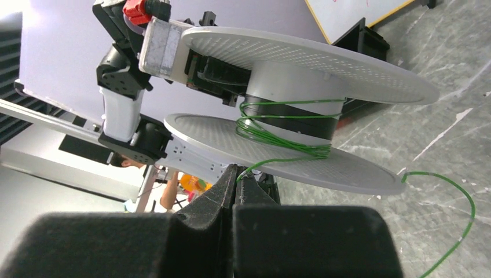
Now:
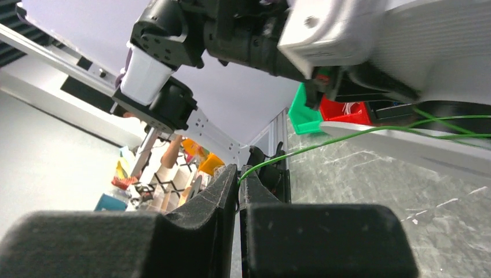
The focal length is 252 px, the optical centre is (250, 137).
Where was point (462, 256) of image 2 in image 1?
[416, 214]
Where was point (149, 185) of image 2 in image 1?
hidden
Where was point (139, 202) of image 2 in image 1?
hidden
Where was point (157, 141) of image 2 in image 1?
[155, 183]
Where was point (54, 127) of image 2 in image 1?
[57, 192]
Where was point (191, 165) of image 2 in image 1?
hidden
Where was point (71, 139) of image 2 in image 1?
[75, 202]
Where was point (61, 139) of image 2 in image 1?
[64, 203]
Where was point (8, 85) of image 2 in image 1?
[9, 160]
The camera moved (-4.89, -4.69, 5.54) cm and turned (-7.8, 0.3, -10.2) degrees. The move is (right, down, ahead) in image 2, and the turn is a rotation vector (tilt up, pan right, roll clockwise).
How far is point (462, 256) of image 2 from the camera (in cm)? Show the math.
In image 1: (416, 214)
Lens distortion: small
Without the rotation = (416, 214) rotated by (7.8, -0.3, 10.2) degrees = (395, 204)
Shift in x = 395 - 462 = -67 px
Pixels from centre = 395 - 250 = 145 px
Depth = (focal length * move right - pixels from centre * move ahead) / shift = (252 * (-4.89) - 145 * 5.54) / (-67) = (-1232.28 - 803.3) / (-67) = -2035.58 / (-67) = 30.4 cm
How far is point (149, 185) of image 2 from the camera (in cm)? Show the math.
In image 1: hidden, so can't triangulate
Depth ~ 291.4 cm
